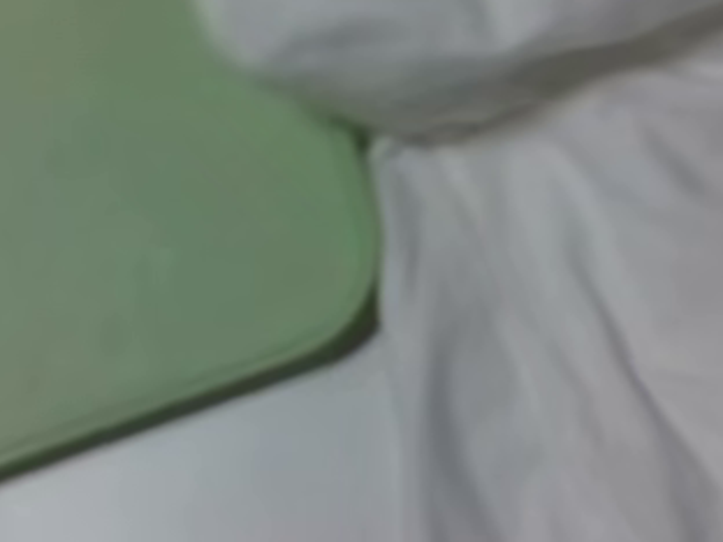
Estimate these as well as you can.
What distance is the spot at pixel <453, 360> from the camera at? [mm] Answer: around 390 mm
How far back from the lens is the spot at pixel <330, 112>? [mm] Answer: around 393 mm
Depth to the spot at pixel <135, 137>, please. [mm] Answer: around 412 mm
